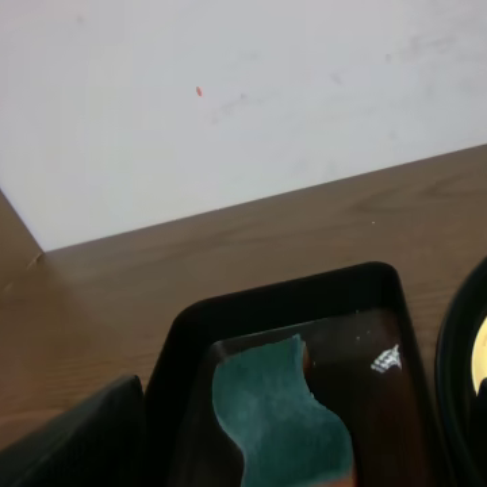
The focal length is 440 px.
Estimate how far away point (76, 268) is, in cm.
60.3
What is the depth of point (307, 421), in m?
0.260
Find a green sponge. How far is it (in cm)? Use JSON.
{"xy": [288, 434], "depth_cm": 25.7}
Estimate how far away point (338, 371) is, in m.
0.320
